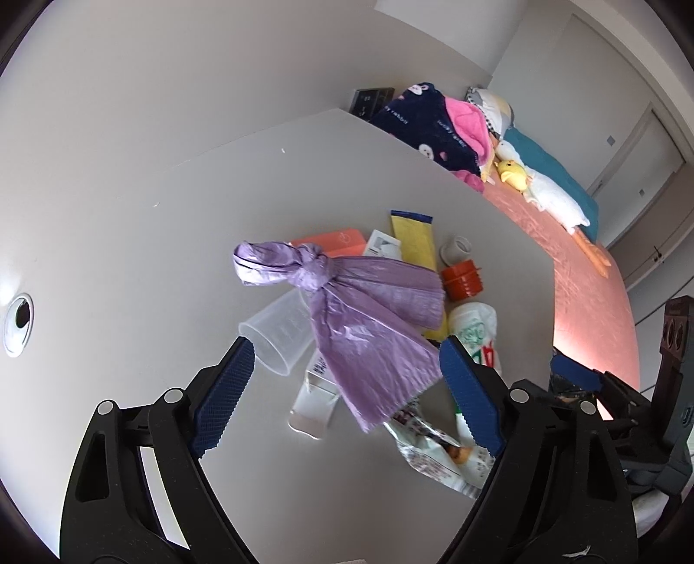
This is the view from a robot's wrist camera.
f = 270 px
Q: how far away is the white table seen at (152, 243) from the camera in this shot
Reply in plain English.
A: 18.6 cm.
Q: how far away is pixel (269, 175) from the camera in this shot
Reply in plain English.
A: 27.2 cm.
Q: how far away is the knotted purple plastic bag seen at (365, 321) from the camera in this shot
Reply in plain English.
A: 15.6 cm.
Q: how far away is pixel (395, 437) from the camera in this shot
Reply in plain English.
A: 14.8 cm.
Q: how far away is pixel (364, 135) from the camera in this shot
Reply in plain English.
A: 39.3 cm.
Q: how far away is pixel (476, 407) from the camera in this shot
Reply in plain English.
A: 7.3 cm.
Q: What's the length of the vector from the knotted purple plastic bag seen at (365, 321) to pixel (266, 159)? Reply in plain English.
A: Roughly 23.8 cm in a straight line.
